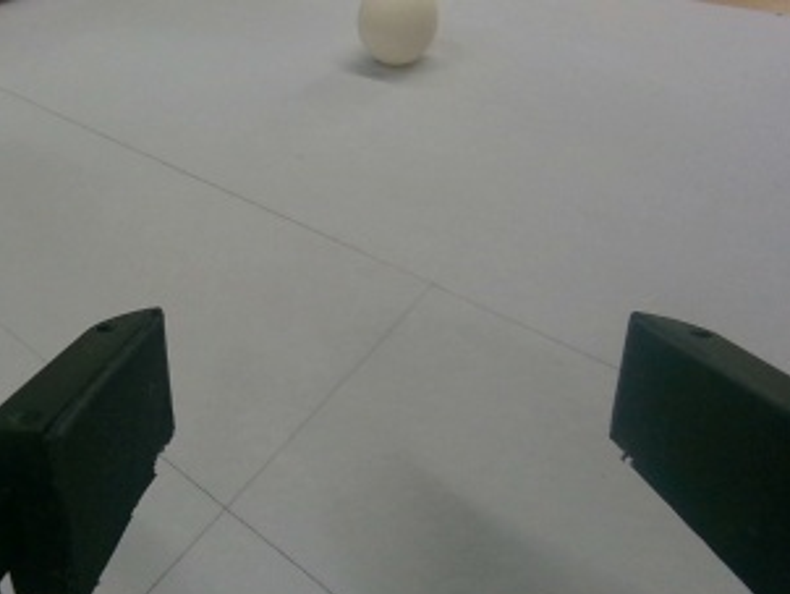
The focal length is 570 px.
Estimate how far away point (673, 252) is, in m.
0.188
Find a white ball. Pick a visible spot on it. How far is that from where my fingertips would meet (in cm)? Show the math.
Where the fingertips would meet: at (384, 346), depth: about 11.2 cm
White ball: at (404, 30), depth: about 27.0 cm
Ahead = object depth - fingertip depth = 27.0 - 11.2 = 15.8 cm
Right of the fingertips: about 2.2 cm
Down from the fingertips: about -14.2 cm
Straight-line distance = sqrt(ahead^2 + right^2 + down^2) = sqrt(15.8^2 + 2.2^2 + (-14.2)^2) = 21.4 cm
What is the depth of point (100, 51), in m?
0.326
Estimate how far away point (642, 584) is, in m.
0.118
